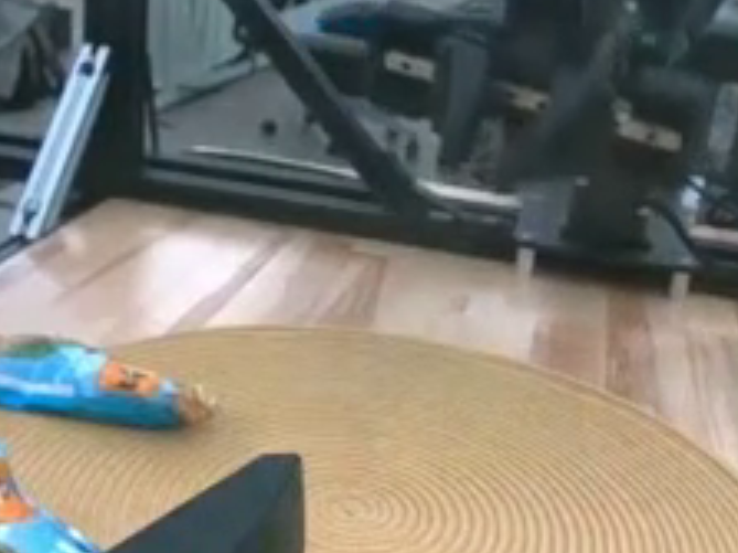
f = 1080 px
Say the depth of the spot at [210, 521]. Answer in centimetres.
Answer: Seen from the camera, the spot at [210, 521] lies at a depth of 8.7 centimetres.
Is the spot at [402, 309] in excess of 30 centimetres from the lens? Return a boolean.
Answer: True
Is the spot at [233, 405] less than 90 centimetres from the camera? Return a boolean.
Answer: True
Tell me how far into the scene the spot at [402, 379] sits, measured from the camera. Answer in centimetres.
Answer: The camera sees the spot at [402, 379] at a depth of 55.8 centimetres.
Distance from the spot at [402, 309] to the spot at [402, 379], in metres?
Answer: The direct distance between the spot at [402, 379] and the spot at [402, 309] works out to 0.100 metres.
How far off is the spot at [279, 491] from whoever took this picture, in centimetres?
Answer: The camera sees the spot at [279, 491] at a depth of 9.4 centimetres.
